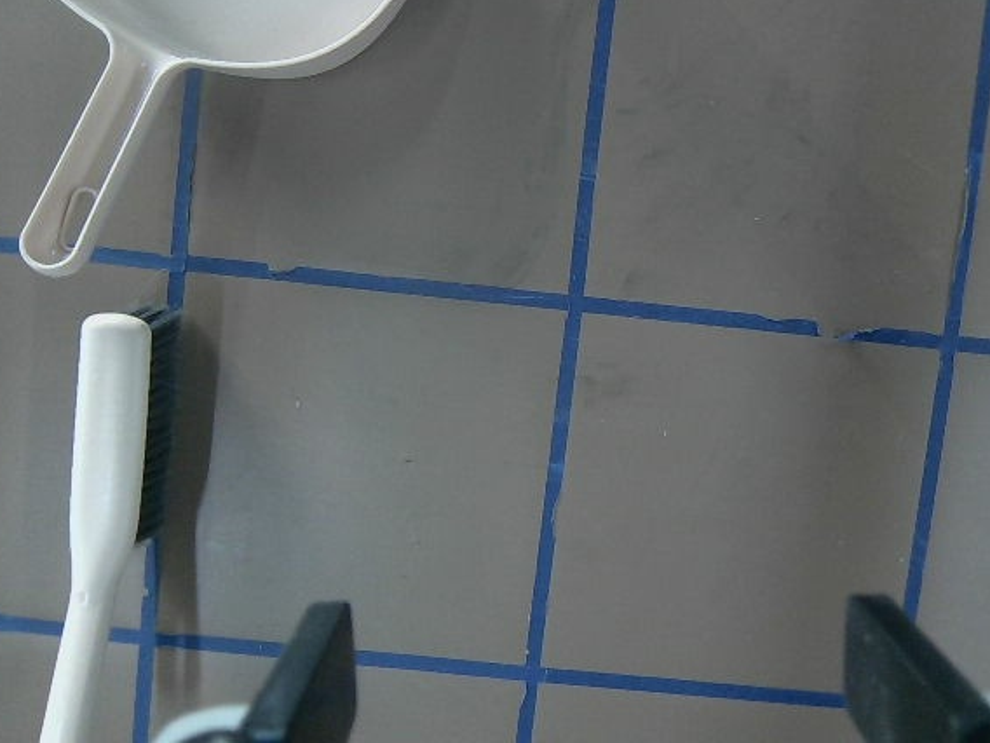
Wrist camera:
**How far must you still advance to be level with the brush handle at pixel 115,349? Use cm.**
28.4 cm

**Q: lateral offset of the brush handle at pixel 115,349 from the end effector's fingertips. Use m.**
Left: 0.242 m

